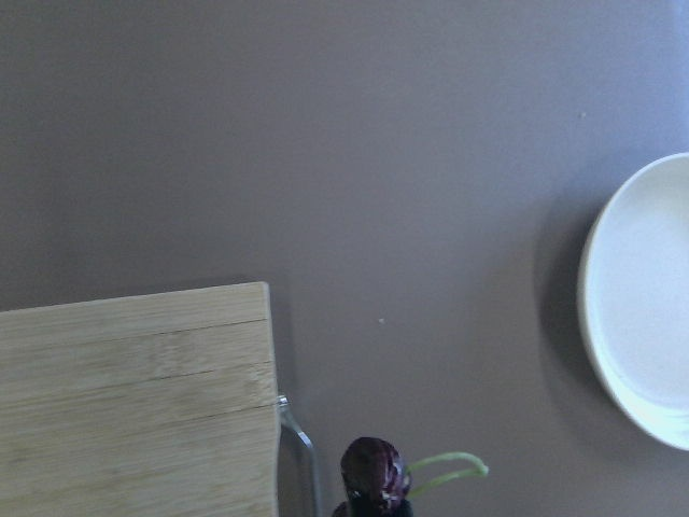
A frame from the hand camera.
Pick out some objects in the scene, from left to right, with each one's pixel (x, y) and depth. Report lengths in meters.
- wooden cutting board: [160, 405]; 0.254 m
- dark purple vegetable: [377, 481]; 0.143 m
- white bowl: [633, 293]; 0.343 m

